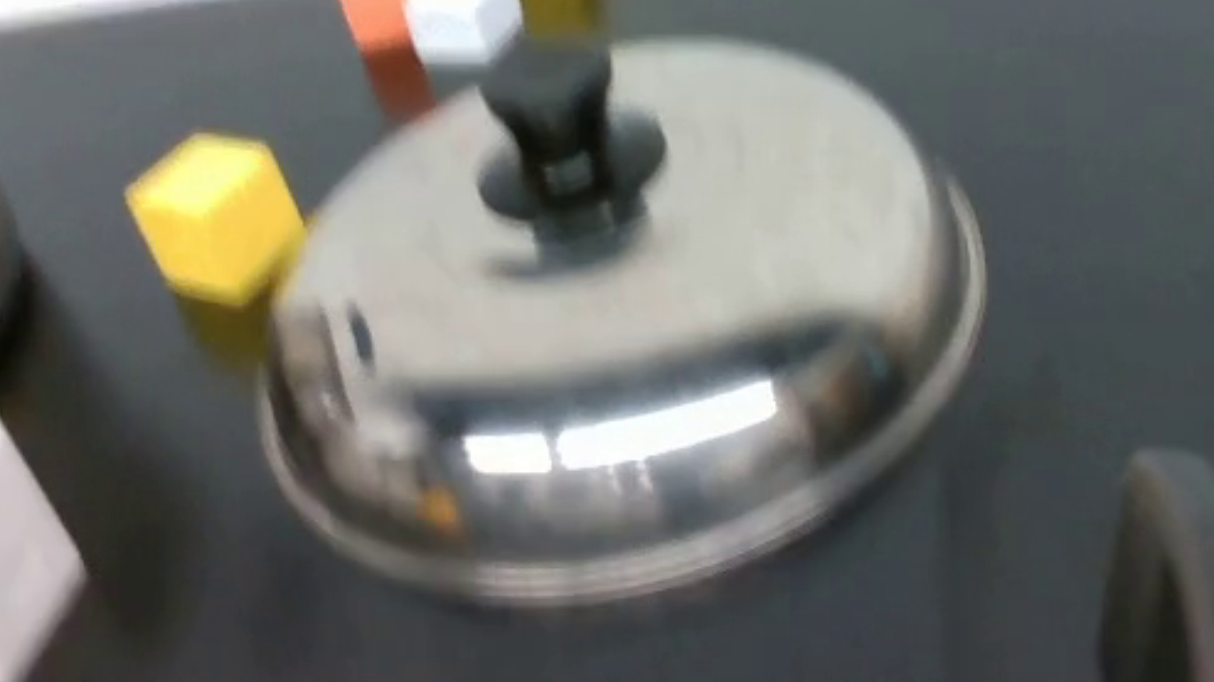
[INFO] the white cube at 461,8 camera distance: 58.9 centimetres
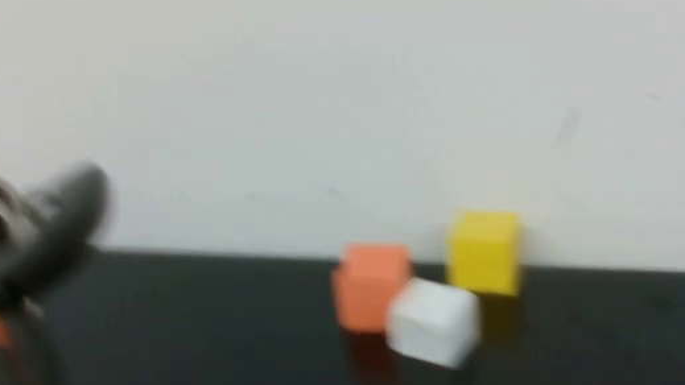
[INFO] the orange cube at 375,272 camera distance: 43.8 centimetres
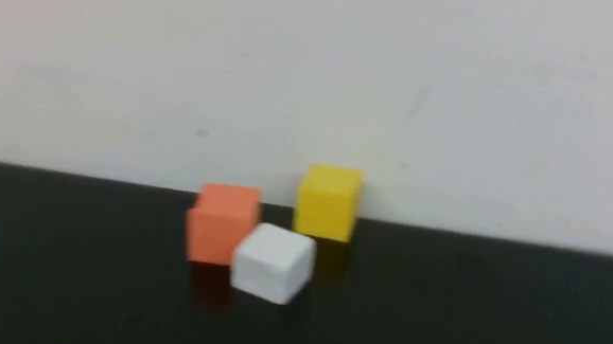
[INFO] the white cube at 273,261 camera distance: 34.8 centimetres
